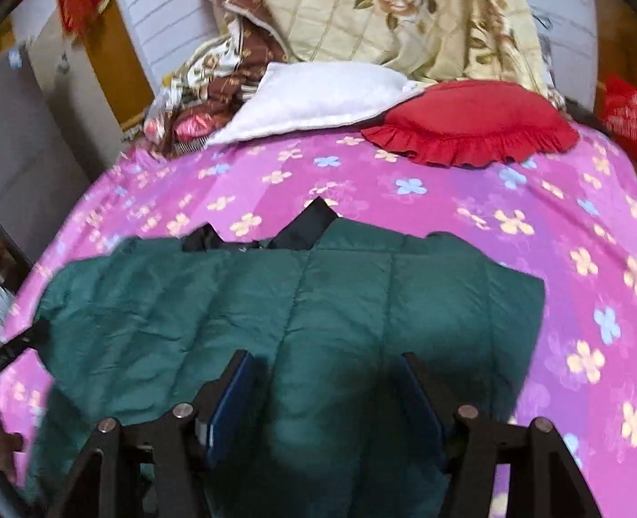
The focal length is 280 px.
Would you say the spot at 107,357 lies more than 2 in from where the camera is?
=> yes
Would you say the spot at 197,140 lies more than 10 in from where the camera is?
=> yes
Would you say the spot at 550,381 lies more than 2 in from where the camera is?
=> yes
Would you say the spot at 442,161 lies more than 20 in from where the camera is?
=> no
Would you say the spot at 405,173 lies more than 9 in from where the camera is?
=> yes
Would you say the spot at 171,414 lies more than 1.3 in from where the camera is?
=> yes
